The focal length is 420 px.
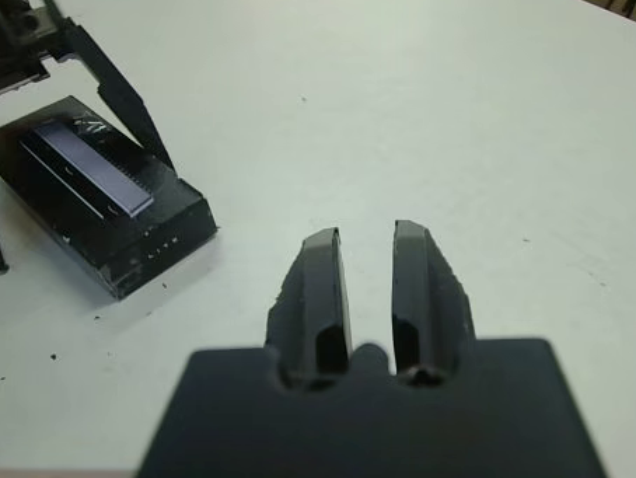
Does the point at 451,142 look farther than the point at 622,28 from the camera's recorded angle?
No

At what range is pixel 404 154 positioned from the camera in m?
0.28

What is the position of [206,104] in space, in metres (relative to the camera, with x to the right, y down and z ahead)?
(-0.075, -0.092, 0.303)

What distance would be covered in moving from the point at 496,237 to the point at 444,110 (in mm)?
130

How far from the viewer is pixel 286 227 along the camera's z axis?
9.08 inches

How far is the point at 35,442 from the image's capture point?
0.16m

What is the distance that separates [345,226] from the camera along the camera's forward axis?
0.23 meters

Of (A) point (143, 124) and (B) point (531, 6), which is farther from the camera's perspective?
(B) point (531, 6)

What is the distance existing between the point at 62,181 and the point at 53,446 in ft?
0.38

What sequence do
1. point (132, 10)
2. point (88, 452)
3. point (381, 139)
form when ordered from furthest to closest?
point (132, 10), point (381, 139), point (88, 452)

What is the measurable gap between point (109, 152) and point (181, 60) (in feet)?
0.48

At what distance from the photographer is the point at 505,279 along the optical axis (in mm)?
210

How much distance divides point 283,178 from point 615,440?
0.21 m

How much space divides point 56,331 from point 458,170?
0.761 feet

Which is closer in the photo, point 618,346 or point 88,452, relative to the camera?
point 88,452

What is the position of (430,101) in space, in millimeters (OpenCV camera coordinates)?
(88, -108, 321)

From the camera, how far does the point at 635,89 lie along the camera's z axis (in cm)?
35.1

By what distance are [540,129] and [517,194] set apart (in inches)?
3.30

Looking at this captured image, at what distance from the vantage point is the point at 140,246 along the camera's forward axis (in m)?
0.19

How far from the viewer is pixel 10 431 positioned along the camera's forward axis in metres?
0.16

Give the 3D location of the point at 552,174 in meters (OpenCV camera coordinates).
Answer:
(0.161, -0.045, 0.268)

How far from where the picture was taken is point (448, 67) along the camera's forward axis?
14.01 inches

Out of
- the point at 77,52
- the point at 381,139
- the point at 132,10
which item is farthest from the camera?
the point at 132,10
